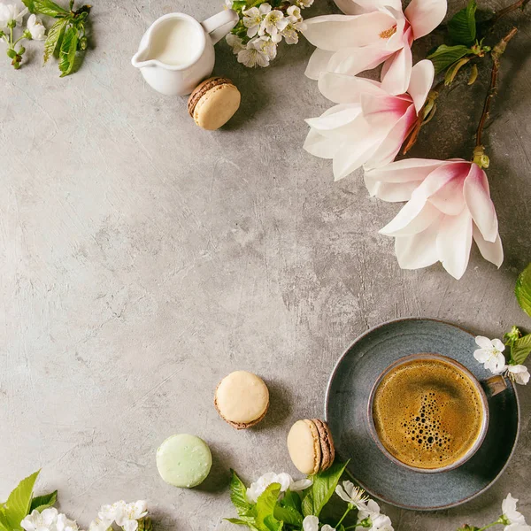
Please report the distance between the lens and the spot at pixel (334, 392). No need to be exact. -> 27 in
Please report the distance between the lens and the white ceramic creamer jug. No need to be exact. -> 26 in
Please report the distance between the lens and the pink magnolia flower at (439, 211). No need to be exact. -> 26 in
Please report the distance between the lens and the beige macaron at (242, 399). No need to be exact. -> 27 in
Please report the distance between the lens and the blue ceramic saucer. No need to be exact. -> 27 in
